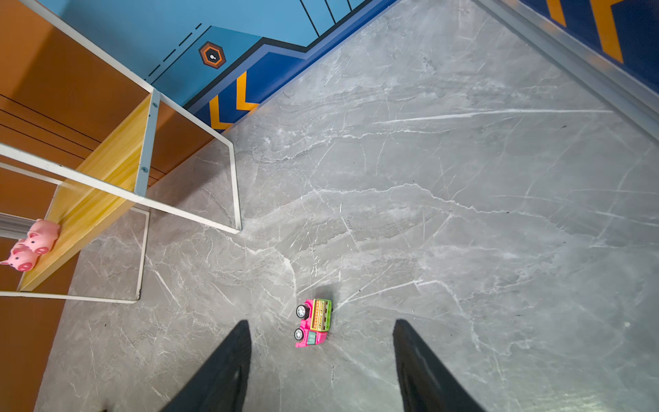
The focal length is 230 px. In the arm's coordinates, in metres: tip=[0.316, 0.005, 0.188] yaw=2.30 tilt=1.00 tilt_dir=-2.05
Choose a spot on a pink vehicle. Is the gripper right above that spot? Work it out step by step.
Pink vehicle: pixel (314, 312)
Going straight down, the gripper lands at: (403, 321)
Offset right in the image: about -0.089 m
Offset up in the image: about 0.008 m
Image right, in the arm's axes = (cos(yaw), sin(yaw)) = (cos(2.30), sin(2.30)) = (-0.666, 0.746)
Image up, in the arm's axes = (-sin(yaw), cos(yaw)) = (-0.746, -0.666)
Move = offset right * image right + offset up * image up = -0.089 * (-0.666, 0.746) + 0.008 * (-0.746, -0.666) = (0.053, -0.072) m
Goal = tip + move = (0.316, 0.005) + (0.053, -0.072) = (0.369, -0.067) m
Distance to move = sqrt(0.053^2 + (-0.072)^2) = 0.089 m
Lined up (within 0.02 m)? 0.089 >= 0.02, so no
